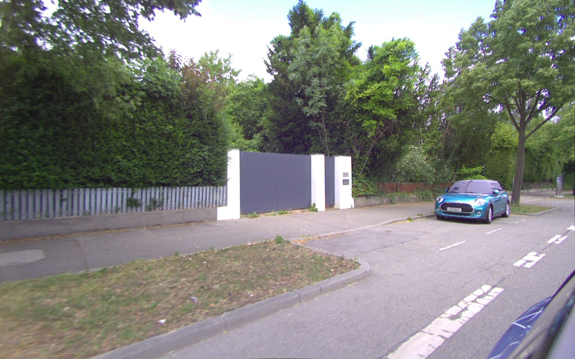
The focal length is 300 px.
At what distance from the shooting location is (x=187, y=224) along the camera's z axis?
7711mm

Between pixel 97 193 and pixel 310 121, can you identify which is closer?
pixel 97 193

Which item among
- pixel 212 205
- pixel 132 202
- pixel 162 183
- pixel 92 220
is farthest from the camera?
pixel 212 205

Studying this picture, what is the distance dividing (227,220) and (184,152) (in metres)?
2.24

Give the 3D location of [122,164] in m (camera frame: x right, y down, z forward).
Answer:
(-3.75, -0.25, 6.90)

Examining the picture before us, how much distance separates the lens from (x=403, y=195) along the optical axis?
15456mm

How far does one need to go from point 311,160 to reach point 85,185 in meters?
7.36

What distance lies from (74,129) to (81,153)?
0.47 m

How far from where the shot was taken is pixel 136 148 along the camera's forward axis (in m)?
7.02

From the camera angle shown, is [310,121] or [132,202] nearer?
[132,202]

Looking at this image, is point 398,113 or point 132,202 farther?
point 398,113

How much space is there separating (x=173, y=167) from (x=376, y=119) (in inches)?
347

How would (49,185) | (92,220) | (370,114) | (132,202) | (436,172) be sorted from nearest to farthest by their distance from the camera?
(49,185) → (92,220) → (132,202) → (370,114) → (436,172)

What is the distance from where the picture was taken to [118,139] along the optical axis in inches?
266

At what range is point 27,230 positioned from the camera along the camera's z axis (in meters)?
5.86

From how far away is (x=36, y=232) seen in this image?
235 inches

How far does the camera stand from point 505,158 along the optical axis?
25.1 m

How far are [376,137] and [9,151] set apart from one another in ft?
39.1

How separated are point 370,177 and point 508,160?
18.5 meters

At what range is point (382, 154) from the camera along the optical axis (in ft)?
44.0

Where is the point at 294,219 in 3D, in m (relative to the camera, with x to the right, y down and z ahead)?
(0.33, 1.30, 9.26)

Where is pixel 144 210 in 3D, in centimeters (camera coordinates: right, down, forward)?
(-346, 82, 739)

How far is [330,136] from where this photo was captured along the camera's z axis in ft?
45.3
